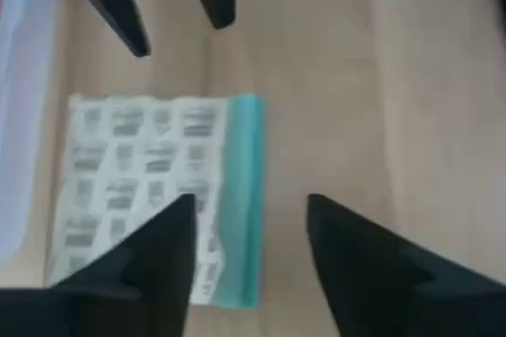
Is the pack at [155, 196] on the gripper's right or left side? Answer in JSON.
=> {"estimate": "left"}
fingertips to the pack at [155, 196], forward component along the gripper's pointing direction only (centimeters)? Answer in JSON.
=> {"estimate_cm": 3.9}
